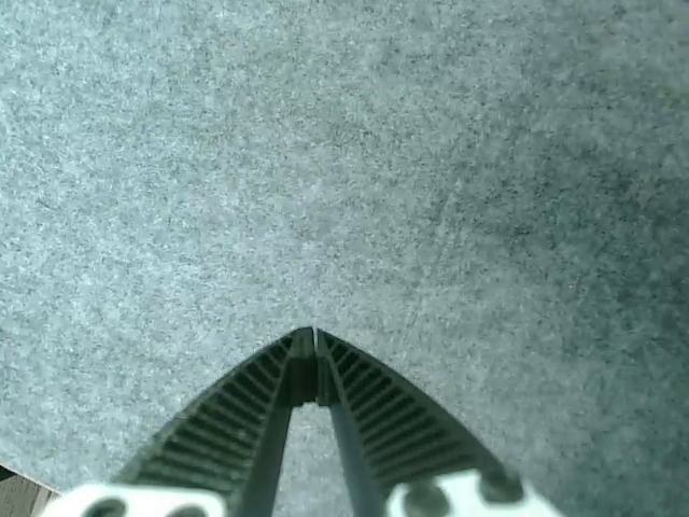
point (x=40, y=292) to point (x=640, y=493) straight line (cm): 34.8
point (x=627, y=312) depth (cm): 24.7
point (x=234, y=161) distance from viewpoint (cm): 26.7
point (x=40, y=292) depth (from camera) (cm): 28.6
point (x=406, y=217) camera range (cm): 25.7
point (x=451, y=307) z-depth (cm): 25.7
point-to-point distance point (x=406, y=217)–point (x=662, y=219) (cm): 12.6
